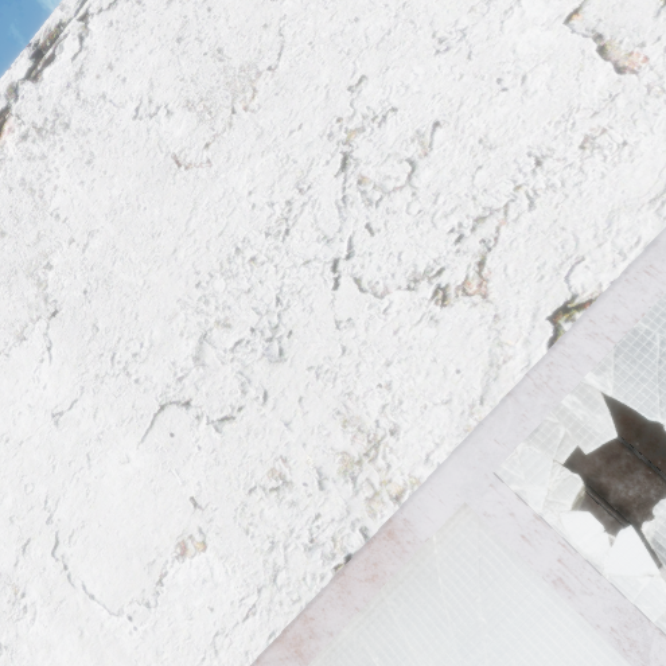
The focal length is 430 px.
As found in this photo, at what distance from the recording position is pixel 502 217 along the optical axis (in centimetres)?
154

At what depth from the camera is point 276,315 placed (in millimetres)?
1757

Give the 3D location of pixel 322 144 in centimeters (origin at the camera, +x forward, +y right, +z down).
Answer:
(179, -4, -77)

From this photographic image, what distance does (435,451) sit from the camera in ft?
4.96

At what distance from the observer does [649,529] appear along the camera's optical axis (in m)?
6.55

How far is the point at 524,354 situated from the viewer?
57.7 inches

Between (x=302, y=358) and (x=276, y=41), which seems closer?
(x=302, y=358)

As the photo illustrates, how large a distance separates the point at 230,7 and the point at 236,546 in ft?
7.54

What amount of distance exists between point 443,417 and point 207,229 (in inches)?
49.1

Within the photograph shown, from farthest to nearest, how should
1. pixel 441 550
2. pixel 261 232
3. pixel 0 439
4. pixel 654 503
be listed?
pixel 441 550, pixel 654 503, pixel 0 439, pixel 261 232

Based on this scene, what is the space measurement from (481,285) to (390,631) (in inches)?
398

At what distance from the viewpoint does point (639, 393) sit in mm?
6834

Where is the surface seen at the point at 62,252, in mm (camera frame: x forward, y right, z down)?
(2102, -1227, -366)

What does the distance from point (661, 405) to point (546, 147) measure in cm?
727

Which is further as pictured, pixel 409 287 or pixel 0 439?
pixel 0 439

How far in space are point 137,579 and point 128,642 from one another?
25 centimetres

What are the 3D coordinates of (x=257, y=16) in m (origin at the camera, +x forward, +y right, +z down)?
(1.96, -0.32, -1.38)

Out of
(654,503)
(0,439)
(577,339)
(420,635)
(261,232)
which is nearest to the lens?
(577,339)

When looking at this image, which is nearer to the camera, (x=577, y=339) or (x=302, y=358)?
(x=577, y=339)

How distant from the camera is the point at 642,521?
659 cm

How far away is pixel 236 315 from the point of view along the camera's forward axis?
5.94ft

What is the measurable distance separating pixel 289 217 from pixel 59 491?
1536 mm

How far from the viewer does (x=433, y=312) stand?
1.57m
